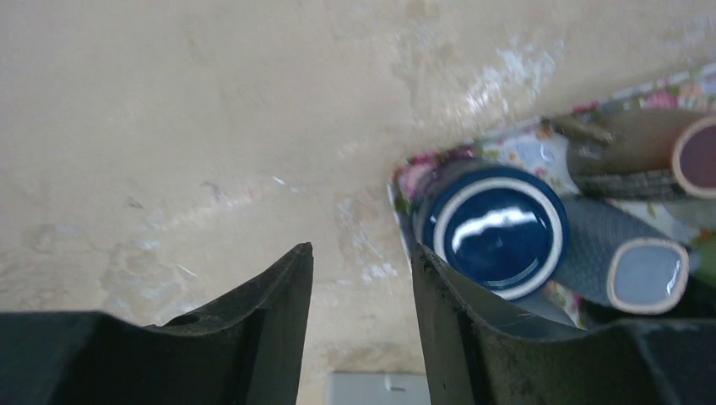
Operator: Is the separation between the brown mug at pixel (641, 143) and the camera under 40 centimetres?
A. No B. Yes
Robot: B
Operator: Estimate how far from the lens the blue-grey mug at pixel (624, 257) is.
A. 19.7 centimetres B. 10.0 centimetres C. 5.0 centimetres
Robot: A
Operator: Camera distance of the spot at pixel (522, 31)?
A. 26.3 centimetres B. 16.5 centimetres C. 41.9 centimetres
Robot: A
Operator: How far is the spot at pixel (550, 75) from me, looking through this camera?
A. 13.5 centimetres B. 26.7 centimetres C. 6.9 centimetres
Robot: B
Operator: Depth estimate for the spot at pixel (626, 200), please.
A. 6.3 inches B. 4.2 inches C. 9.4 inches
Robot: C
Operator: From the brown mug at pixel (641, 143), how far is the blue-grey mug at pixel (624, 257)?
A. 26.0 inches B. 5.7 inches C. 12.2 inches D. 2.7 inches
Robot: D
